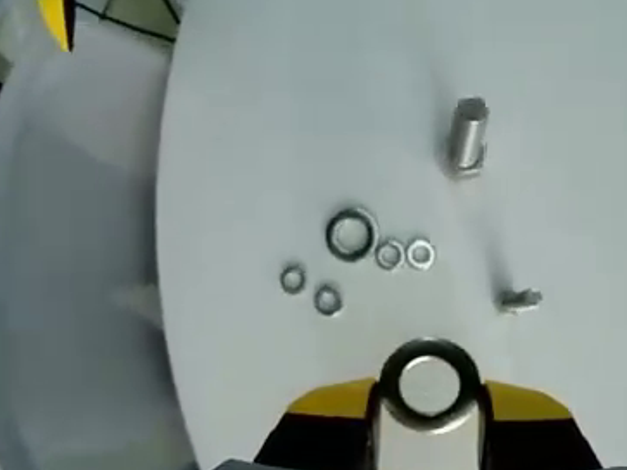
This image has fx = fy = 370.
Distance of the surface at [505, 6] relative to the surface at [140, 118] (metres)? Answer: ~0.360 metres
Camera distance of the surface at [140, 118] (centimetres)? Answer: The depth is 32.7 centimetres.
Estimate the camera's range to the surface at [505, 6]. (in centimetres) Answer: About 25.0 centimetres from the camera.
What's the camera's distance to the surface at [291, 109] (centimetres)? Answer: Roughly 27.8 centimetres from the viewpoint.
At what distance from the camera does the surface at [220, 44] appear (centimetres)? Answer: Roughly 32.5 centimetres.
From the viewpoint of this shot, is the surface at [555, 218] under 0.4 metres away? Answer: yes
